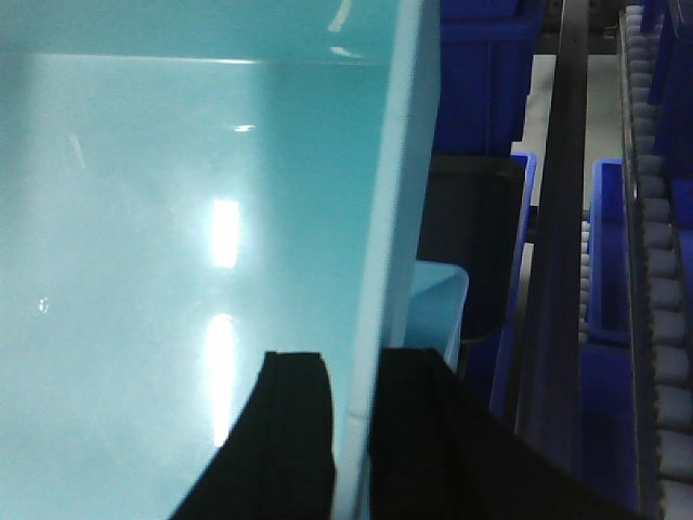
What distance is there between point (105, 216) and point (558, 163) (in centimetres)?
45.6

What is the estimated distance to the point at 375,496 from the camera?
0.080 metres

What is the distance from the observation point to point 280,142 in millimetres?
214

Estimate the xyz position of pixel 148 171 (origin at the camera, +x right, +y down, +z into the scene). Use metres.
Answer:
(-0.080, -0.029, 0.219)

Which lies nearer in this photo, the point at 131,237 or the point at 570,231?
the point at 131,237

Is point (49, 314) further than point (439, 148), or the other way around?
point (439, 148)

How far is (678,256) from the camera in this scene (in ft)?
1.608

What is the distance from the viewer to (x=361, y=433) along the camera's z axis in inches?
3.66

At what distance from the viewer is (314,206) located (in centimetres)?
21.0

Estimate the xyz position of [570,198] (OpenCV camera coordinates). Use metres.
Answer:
(0.214, -0.042, 0.514)

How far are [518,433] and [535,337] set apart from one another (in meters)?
0.079

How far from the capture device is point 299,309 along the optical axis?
8.02 inches

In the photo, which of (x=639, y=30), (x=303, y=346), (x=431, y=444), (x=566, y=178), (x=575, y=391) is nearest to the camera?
(x=431, y=444)

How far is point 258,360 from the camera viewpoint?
20.1 cm

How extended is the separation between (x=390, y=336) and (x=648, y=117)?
2.159ft

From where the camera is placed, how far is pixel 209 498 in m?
0.069

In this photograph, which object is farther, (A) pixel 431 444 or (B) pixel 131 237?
(B) pixel 131 237

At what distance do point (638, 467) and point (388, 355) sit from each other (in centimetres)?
36.2

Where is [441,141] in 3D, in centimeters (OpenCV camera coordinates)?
(10.7, -11.3, 60.1)

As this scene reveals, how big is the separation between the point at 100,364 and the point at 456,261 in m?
0.367

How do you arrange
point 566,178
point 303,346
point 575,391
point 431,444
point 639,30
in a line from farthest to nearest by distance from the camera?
point 639,30
point 566,178
point 575,391
point 303,346
point 431,444

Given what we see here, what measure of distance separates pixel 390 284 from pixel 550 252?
40.4 cm

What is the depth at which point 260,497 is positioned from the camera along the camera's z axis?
71 millimetres
